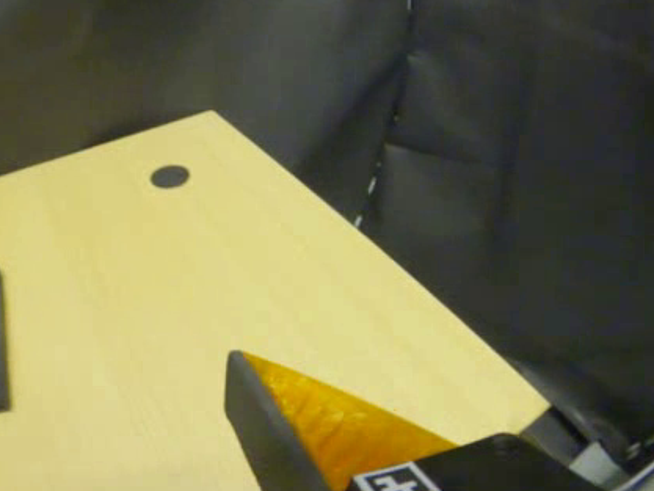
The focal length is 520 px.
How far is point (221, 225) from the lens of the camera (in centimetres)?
60.6

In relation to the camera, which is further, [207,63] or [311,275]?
[207,63]

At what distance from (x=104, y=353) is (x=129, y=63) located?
0.493 meters

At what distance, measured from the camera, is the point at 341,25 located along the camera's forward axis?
820 mm

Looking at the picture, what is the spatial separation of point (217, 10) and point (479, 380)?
2.220ft

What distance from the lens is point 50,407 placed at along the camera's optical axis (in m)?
0.389

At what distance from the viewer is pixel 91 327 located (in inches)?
18.41

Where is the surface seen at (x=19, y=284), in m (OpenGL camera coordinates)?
(-0.338, -0.061, -0.493)

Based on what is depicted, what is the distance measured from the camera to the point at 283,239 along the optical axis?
594mm

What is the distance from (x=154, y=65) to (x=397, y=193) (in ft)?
2.136

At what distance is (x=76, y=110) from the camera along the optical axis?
0.659 meters

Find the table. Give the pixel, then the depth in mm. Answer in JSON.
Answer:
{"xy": [156, 367], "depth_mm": 441}

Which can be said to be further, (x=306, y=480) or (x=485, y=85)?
(x=485, y=85)

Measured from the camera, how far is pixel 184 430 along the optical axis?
1.298 feet

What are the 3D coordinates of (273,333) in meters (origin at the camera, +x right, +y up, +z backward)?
(-0.047, -0.096, -0.487)

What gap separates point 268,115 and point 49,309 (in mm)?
566

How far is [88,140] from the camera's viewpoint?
2.348ft
